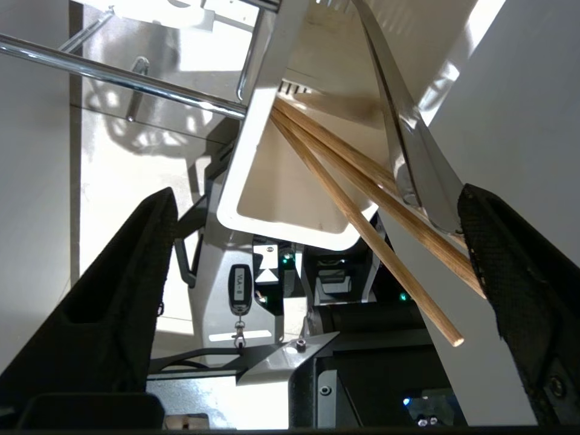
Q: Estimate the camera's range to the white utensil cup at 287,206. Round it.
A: 22 cm
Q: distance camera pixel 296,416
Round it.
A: 38 cm
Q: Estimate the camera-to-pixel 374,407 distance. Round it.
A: 35 cm
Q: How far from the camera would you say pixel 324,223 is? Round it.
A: 22 cm
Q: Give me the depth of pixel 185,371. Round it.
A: 39 cm
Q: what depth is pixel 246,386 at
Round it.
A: 38 cm
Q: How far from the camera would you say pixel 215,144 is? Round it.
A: 86 cm
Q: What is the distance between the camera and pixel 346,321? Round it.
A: 46 cm
